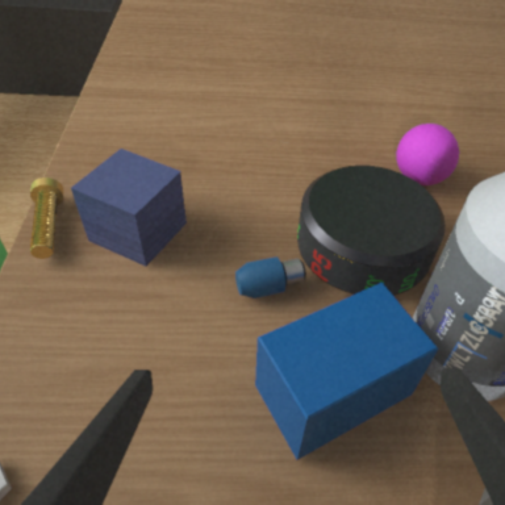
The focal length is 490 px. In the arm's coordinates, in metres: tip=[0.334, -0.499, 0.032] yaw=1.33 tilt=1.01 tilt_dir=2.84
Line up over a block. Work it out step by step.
Block: pixel (339, 367)
Spot straight below the gripper: (283, 454)
Error right in the picture ≈ 0.020 m
Error up in the picture ≈ 0.018 m
Picture right, in the arm's axes = (cos(yaw), sin(yaw)) = (cos(1.33), sin(1.33)) = (0.238, 0.971)
Picture up, in the arm's axes = (-sin(yaw), cos(yaw)) = (-0.971, 0.238)
Move = error right × picture right + error up × picture up = 0.020 × (0.238, 0.971) + 0.018 × (-0.971, 0.238) = (-0.013, 0.024) m
Goal = tip + move = (0.334, -0.499) + (-0.013, 0.024) = (0.321, -0.475) m
Distance to move = √((-0.013)² + 0.024²) = 0.027 m
Lined up to begin with (within 0.02 m)? 0.027 ≥ 0.02, so no
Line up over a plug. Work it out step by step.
Plug: pixel (268, 276)
Spot straight below the gripper: (283, 454)
Error right in the picture ≈ -0.010 m
Error up in the picture ≈ 0.087 m
Picture right, in the arm's axes = (cos(yaw), sin(yaw)) = (cos(1.33), sin(1.33)) = (0.238, 0.971)
Picture up, in the arm's axes = (-sin(yaw), cos(yaw)) = (-0.971, 0.238)
Move = error right × picture right + error up × picture up = -0.010 × (0.238, 0.971) + 0.087 × (-0.971, 0.238) = (-0.087, 0.011) m
Goal = tip + move = (0.334, -0.499) + (-0.087, 0.011) = (0.247, -0.488) m
Distance to move = √((-0.087)² + 0.011²) = 0.088 m
Lined up to begin with (within 0.02 m)? 0.088 ≥ 0.02, so no
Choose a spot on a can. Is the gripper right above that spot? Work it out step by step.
Can: pixel (368, 229)
Spot straight below the gripper: (283, 454)
Error right in the picture ≈ 0.044 m
Error up in the picture ≈ 0.110 m
Picture right, in the arm's axes = (cos(yaw), sin(yaw)) = (cos(1.33), sin(1.33)) = (0.238, 0.971)
Picture up, in the arm's axes = (-sin(yaw), cos(yaw)) = (-0.971, 0.238)
Move = error right × picture right + error up × picture up = 0.044 × (0.238, 0.971) + 0.110 × (-0.971, 0.238) = (-0.096, 0.069) m
Goal = tip + move = (0.334, -0.499) + (-0.096, 0.069) = (0.238, -0.430) m
Distance to move = √((-0.096)² + 0.069²) = 0.118 m
Lined up (within 0.02 m)? 0.118 ≥ 0.02, so no
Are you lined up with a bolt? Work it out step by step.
Bolt: pixel (45, 216)
Spot straight below the gripper: (283, 454)
Error right in the picture ≈ -0.141 m
Error up in the picture ≈ 0.127 m
Picture right, in the arm's axes = (cos(yaw), sin(yaw)) = (cos(1.33), sin(1.33)) = (0.238, 0.971)
Picture up, in the arm's axes = (-sin(yaw), cos(yaw)) = (-0.971, 0.238)
Move = error right × picture right + error up × picture up = -0.141 × (0.238, 0.971) + 0.127 × (-0.971, 0.238) = (-0.157, -0.107) m
Goal = tip + move = (0.334, -0.499) + (-0.157, -0.107) = (0.177, -0.606) m
Distance to move = √((-0.157)² + (-0.107)²) = 0.190 m
Lined up (within 0.02 m)? 0.190 ≥ 0.02, so no
